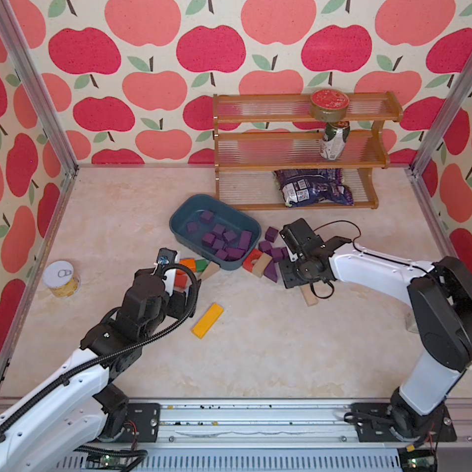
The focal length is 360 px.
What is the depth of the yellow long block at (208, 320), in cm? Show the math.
Real size ≈ 9.5 cm
Edge pixels: (194, 334), (222, 306)
Size in pixels = sqrt((222 - 194)^2 + (334 - 306)^2) = 40 px
Distance = focal length * real size / size in pixels = 360 * 9.5 / 40 = 85.5 cm
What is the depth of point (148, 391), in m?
0.806
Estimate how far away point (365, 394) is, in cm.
79.4
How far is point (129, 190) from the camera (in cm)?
117.0
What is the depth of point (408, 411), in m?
0.657
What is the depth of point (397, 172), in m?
1.219
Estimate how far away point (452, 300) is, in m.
0.542
